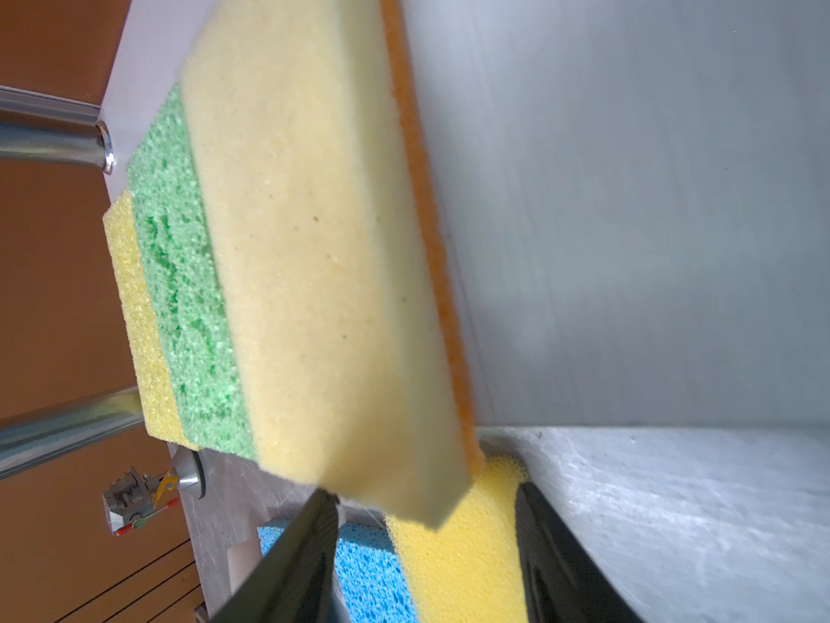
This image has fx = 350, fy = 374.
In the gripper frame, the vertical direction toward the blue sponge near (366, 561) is down.
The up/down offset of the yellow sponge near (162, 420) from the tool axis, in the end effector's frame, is 4.8 cm down.
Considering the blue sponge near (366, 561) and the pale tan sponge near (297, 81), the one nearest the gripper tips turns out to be the pale tan sponge.
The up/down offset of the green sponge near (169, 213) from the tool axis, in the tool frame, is 5.8 cm up.
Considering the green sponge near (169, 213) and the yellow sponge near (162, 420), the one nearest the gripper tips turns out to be the green sponge.
